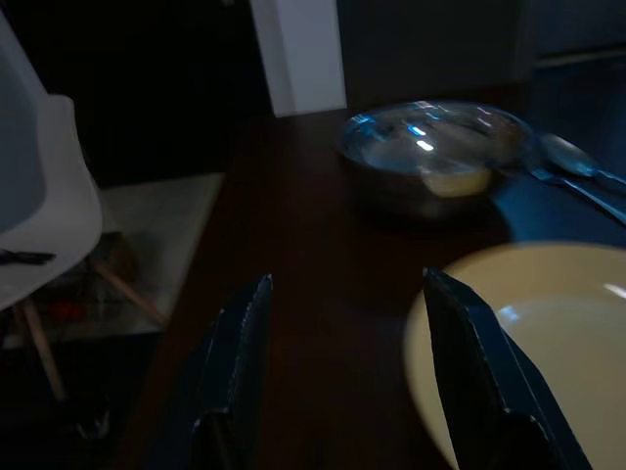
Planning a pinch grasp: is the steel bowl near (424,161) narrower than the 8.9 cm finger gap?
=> No
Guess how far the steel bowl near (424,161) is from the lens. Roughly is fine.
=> 38 cm
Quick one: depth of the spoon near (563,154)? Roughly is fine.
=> 39 cm
